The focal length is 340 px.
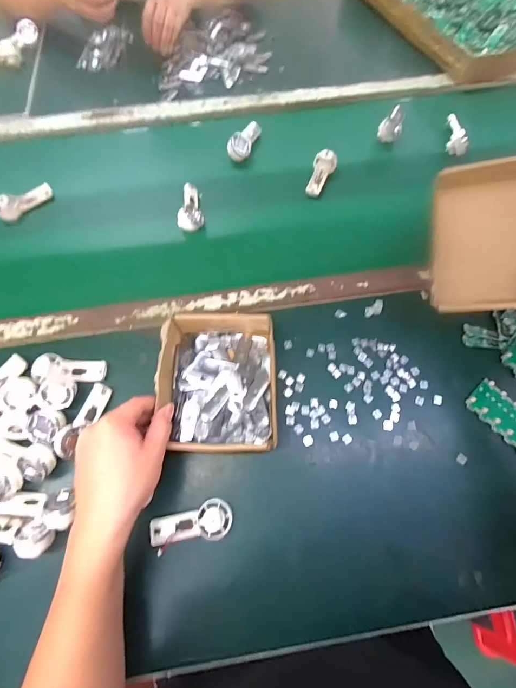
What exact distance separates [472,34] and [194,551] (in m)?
1.03

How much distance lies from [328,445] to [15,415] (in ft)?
1.30

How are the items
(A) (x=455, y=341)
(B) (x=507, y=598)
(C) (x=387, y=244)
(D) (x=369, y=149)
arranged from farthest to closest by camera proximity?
1. (D) (x=369, y=149)
2. (C) (x=387, y=244)
3. (A) (x=455, y=341)
4. (B) (x=507, y=598)

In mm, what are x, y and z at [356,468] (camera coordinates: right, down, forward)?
(122, 155, 430)

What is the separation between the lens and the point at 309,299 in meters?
0.52

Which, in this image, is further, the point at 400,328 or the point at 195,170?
the point at 195,170

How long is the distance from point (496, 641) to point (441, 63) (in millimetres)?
1321

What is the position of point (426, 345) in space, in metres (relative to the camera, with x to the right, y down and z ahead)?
(0.238, 0.001, 0.488)

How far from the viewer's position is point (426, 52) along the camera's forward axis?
707 mm

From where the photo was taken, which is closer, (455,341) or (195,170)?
(455,341)

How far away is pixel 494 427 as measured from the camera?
1.451 ft

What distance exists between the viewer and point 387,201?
22.48 inches

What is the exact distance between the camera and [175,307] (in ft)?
1.68

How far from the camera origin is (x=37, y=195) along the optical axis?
0.58 m

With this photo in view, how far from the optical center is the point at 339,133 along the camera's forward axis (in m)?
0.64

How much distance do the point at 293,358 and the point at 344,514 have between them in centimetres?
20.4

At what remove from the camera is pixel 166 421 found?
1.295 ft

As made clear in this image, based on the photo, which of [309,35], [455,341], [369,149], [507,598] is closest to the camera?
[507,598]

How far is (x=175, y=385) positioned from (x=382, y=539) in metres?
0.31

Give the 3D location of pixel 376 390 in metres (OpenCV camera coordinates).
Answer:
(0.160, 0.063, 0.465)

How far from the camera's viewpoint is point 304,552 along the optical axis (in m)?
0.41

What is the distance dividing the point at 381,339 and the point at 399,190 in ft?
0.90

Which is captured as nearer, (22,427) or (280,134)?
(22,427)
